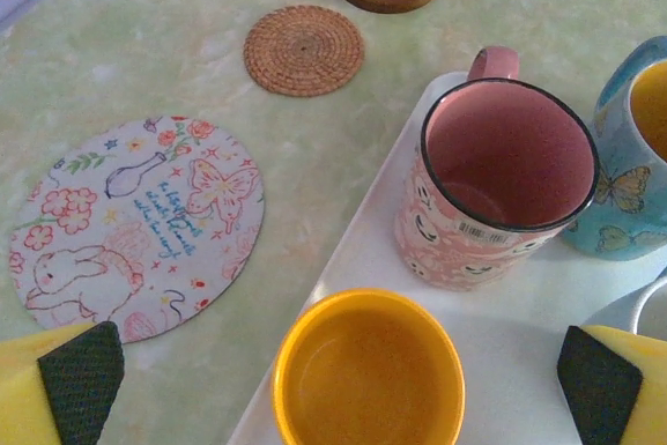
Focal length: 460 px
(1) Does forward motion of 9 centimeters put the gripper's fingertips on the near side of the point level with the tray at x=506, y=351? Answer in JSON.
Solution: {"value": true}
(2) To put the yellow cup at x=368, y=362 where the pink mug at x=506, y=160 is, should it go right or left in the photo? Answer in JSON.
Solution: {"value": "right"}
(3) If the yellow cup at x=368, y=362 stays put, which way does the tray at x=506, y=351 go to reach it, right or left? Answer in JSON.
Solution: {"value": "left"}
(4) Which is it in the photo: is the yellow cup at x=368, y=362 up or down from the pink mug at x=506, y=160? Answer in JSON.
Solution: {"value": "down"}
(5) Up or down in the image: which way must the pink mug at x=506, y=160 move to reach the tray at x=506, y=351? Answer in JSON.
Solution: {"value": "down"}
